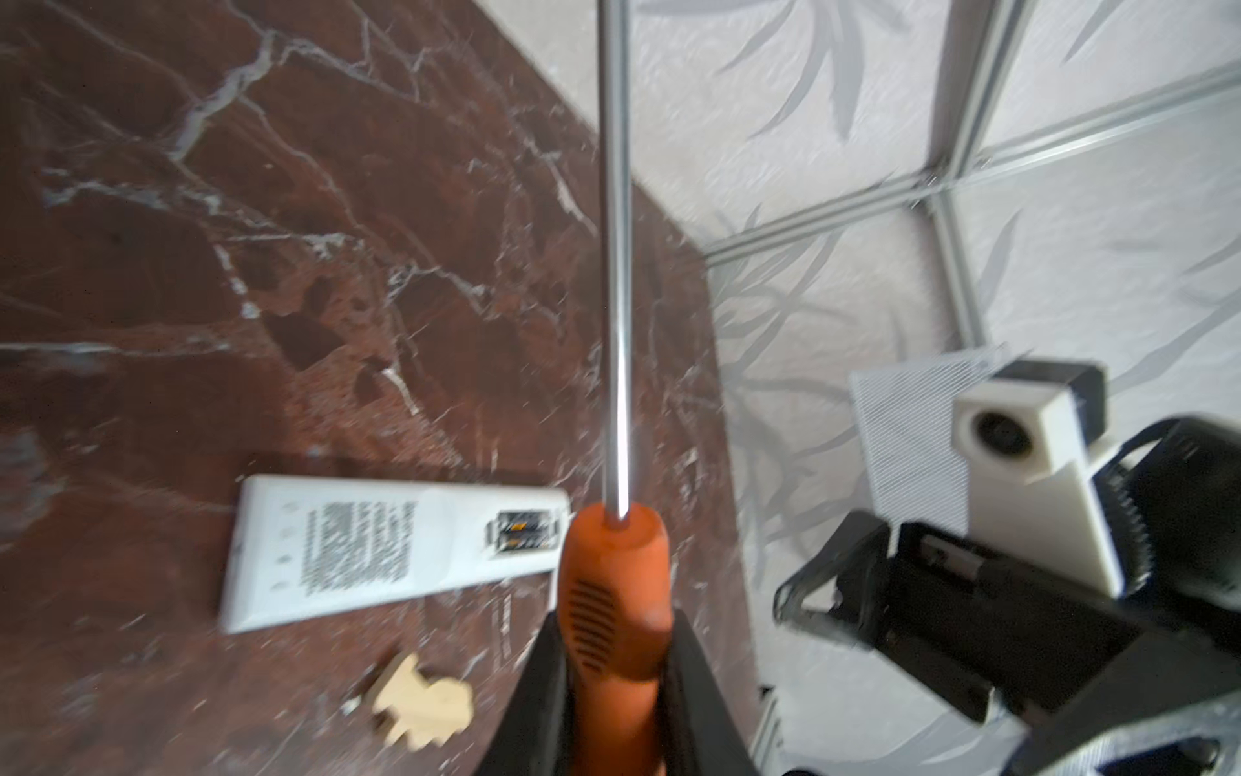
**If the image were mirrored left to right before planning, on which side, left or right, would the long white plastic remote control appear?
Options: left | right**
right

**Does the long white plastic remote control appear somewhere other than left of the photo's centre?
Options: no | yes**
no

